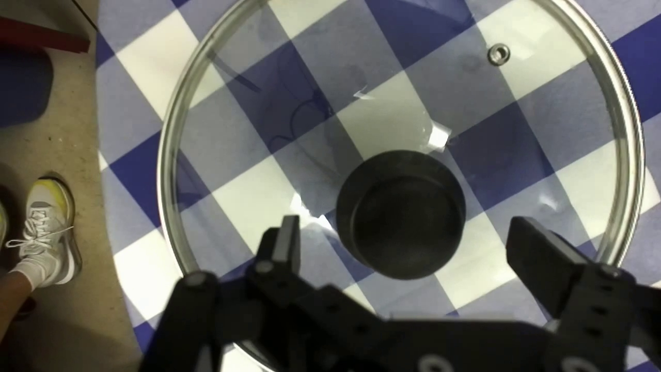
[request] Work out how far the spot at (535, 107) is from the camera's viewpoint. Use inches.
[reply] I'd say 7.6 in.
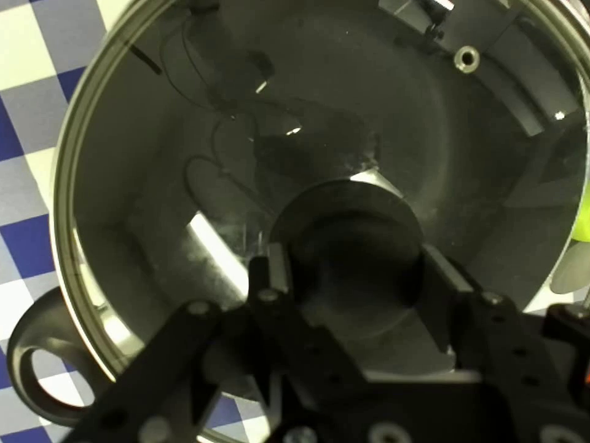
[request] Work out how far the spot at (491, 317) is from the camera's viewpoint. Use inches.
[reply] I'd say 4.7 in.
